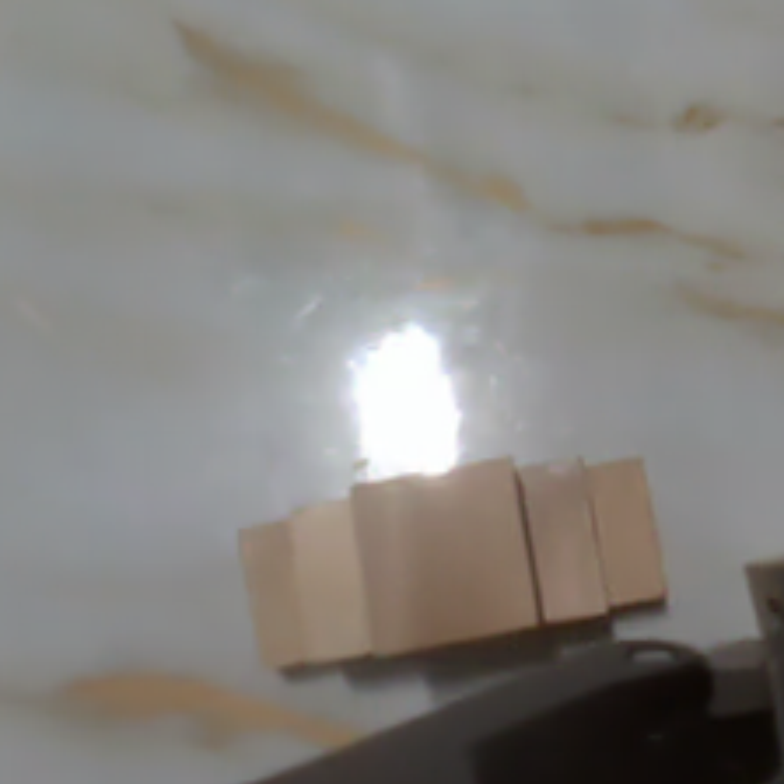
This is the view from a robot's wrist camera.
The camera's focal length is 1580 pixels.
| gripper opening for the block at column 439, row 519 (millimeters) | 29 |
